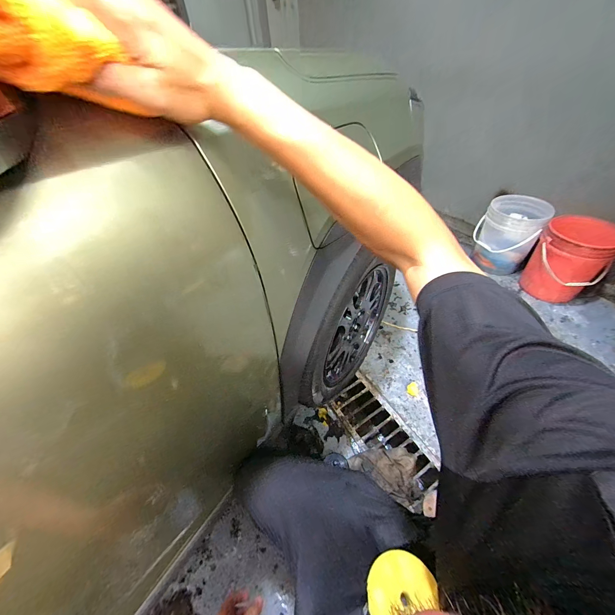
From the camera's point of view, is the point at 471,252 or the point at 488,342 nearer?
the point at 488,342

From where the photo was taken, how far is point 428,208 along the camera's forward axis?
29.7 cm

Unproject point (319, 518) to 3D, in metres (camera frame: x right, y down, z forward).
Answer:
(0.022, 0.391, 0.499)

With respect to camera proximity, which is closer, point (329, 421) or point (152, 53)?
point (152, 53)

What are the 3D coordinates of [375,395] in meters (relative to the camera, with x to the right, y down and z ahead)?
(0.286, 0.372, 1.143)

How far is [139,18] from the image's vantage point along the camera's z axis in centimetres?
19.6

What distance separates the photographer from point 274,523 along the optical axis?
0.515 metres

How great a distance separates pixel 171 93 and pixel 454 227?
206.2cm

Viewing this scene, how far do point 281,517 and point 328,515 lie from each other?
0.293 feet

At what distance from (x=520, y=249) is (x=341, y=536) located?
1581 mm

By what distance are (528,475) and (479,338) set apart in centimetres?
9.6

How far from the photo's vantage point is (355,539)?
0.470m

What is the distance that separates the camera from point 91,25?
181mm

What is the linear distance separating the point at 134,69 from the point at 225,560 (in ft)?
3.638

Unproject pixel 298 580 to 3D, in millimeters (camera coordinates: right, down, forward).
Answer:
(-15, 464, 460)

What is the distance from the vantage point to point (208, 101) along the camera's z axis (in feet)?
0.797

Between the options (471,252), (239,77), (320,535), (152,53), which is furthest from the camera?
(471,252)

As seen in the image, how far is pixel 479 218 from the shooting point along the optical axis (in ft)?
5.308

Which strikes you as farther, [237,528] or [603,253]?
[603,253]

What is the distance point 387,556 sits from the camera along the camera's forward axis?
39.2cm

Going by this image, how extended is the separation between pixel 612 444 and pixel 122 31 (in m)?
0.412

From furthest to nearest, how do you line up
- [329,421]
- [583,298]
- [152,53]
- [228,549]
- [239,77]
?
1. [583,298]
2. [329,421]
3. [228,549]
4. [239,77]
5. [152,53]

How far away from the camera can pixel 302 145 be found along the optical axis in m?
0.269
